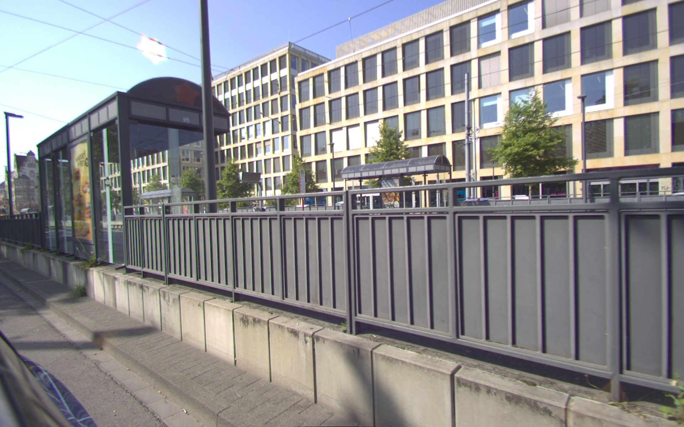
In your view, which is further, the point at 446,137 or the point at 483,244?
the point at 446,137

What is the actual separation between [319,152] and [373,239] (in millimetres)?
35348

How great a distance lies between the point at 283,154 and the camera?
6813cm

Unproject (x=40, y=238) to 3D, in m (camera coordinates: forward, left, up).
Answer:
(8.83, 7.36, -0.63)

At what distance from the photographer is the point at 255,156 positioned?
243 feet

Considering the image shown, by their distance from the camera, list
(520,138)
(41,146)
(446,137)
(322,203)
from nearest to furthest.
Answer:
1. (322,203)
2. (41,146)
3. (520,138)
4. (446,137)

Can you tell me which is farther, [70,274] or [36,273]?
[36,273]

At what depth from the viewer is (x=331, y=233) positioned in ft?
55.4

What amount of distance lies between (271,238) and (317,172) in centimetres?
3064

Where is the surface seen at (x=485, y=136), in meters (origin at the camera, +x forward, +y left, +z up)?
(33.61, -14.03, 6.99)

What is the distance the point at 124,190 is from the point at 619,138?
33.6 meters

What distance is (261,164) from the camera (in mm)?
72446

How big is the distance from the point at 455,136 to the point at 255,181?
810 inches

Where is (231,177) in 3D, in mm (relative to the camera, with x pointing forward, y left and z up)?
(48428, 14303, 4571)

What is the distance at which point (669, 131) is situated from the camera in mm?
25441

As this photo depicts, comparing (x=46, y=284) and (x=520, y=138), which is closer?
(x=46, y=284)

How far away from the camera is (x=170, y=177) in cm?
571

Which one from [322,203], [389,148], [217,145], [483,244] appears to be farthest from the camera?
[389,148]

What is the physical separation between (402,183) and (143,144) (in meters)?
13.1

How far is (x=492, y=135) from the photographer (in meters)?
33.2

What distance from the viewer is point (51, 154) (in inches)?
307

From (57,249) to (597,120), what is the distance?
3476 cm

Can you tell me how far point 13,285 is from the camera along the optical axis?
7.74 meters
